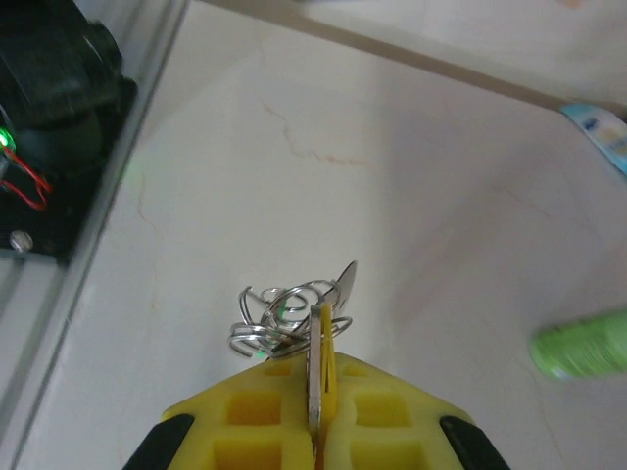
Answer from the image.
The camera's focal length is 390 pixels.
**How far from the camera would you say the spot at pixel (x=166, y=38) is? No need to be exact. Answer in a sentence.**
The estimated depth of the spot at pixel (x=166, y=38) from the camera is 43 centimeters.

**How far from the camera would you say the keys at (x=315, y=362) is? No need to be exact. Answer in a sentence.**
The estimated depth of the keys at (x=315, y=362) from the camera is 7 centimeters.

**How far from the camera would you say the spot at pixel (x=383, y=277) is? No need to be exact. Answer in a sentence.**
The estimated depth of the spot at pixel (x=383, y=277) from the camera is 37 centimeters.

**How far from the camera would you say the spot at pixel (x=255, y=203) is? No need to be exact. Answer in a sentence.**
The estimated depth of the spot at pixel (x=255, y=203) from the camera is 37 centimeters.

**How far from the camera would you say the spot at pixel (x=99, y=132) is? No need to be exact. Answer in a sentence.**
The estimated depth of the spot at pixel (x=99, y=132) from the camera is 30 centimeters.

